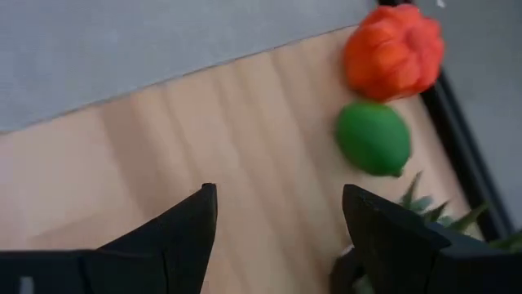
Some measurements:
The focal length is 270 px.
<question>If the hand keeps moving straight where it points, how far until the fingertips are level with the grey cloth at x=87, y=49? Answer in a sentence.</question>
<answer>In the gripper's forward direction, the gap from the tips to the grey cloth at x=87, y=49 measures 0.115 m.</answer>
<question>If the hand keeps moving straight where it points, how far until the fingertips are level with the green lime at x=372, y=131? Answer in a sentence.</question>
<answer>In the gripper's forward direction, the gap from the tips to the green lime at x=372, y=131 measures 0.092 m.</answer>
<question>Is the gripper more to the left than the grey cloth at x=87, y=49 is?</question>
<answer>nope</answer>
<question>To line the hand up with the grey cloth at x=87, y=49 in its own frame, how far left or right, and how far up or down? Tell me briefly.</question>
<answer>Go 0.140 m to the left and 0.056 m up.</answer>
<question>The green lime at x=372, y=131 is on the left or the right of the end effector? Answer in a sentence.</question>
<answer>Relative to the end effector, the green lime at x=372, y=131 falls on the right.</answer>
